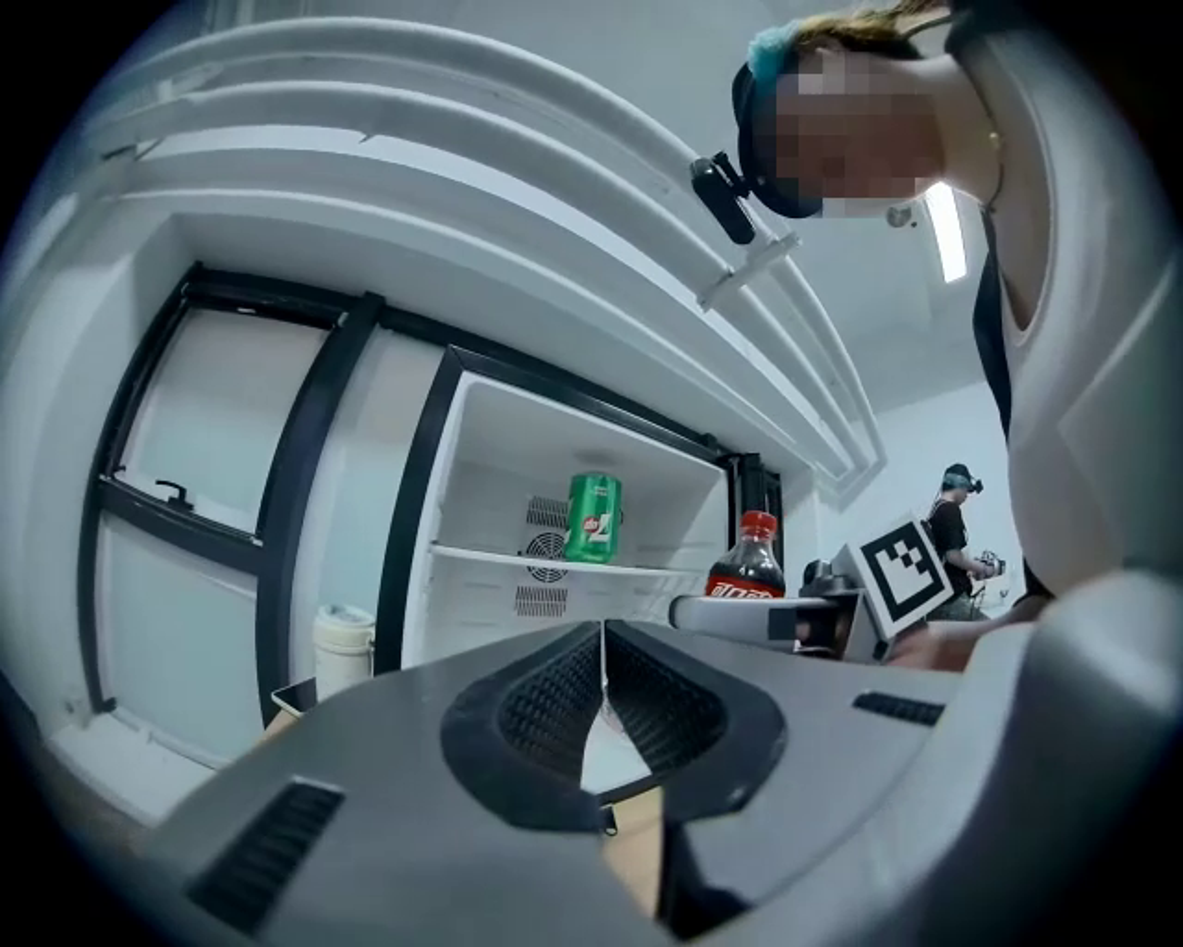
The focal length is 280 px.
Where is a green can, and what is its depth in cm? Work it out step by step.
Pixel: (594, 511)
Edges: (590, 561), (598, 472)
Apparent size = sqrt((598 - 590)^2 + (561 - 472)^2) = 89 px
Physical size ≈ 10.5 cm
Distance = focal length * physical size / apparent size = 280 * 10.5 / 89 = 33.0 cm
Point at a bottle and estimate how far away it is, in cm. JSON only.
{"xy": [749, 570], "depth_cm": 17.9}
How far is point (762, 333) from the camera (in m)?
1.003
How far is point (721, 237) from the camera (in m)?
0.706
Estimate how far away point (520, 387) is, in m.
0.258
